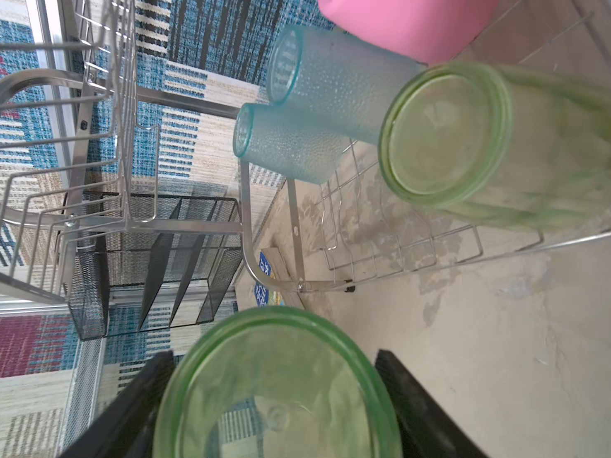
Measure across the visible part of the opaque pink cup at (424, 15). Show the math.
Physical size: about 11.1 cm
Edge pixels: (324, 15), (490, 15)
Size in pixels = 490 - 324 = 166 px
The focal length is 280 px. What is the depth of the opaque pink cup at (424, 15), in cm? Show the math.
Distance from the camera = focal length * physical size / size in pixels = 280 * 11.1 / 166 = 18.7 cm
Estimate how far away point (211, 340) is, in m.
0.084
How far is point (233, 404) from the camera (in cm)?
7.8
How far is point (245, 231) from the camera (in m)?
0.341
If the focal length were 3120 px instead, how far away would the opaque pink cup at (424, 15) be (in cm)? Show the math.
Distance from the camera = focal length * physical size / size in pixels = 3120 * 11.1 / 166 = 208.6 cm
